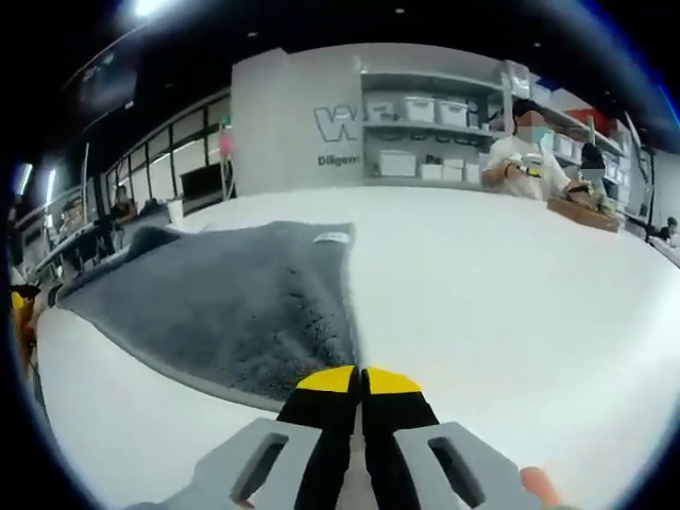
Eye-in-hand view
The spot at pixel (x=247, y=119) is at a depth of 220 cm.
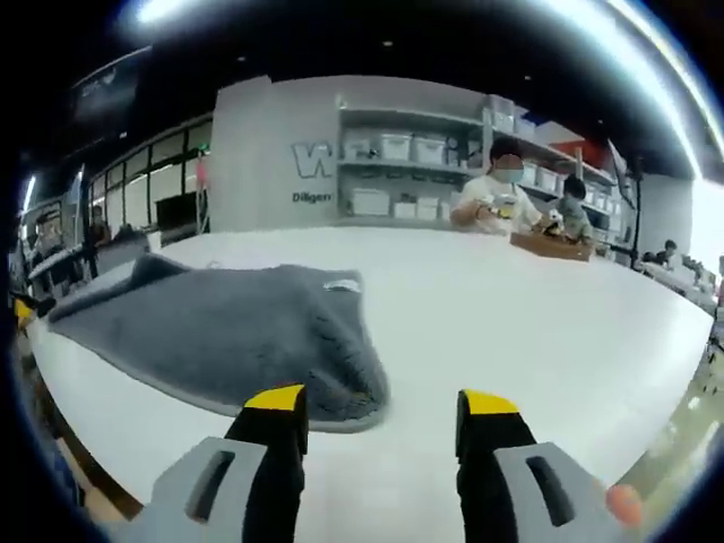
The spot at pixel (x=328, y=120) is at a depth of 235 cm.
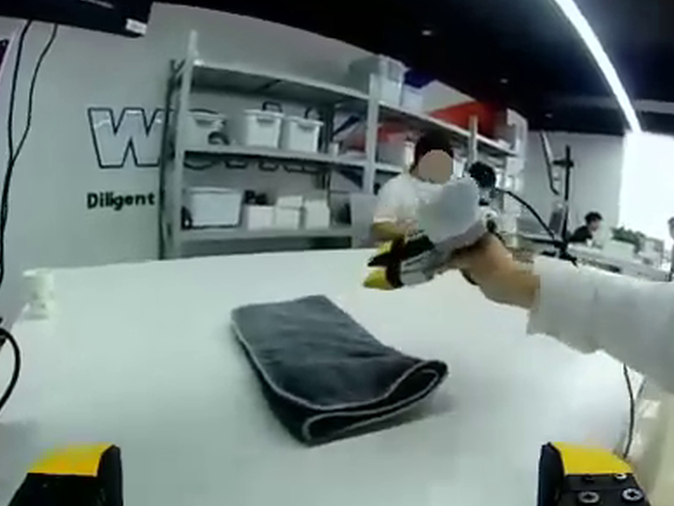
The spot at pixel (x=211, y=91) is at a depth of 261 cm.
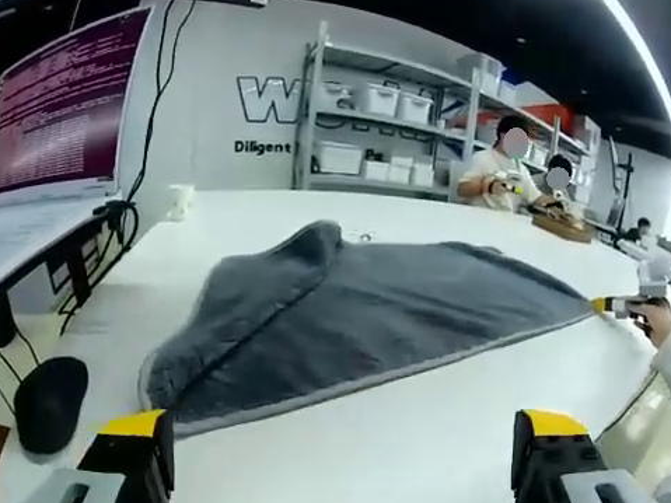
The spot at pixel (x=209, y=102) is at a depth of 231 cm.
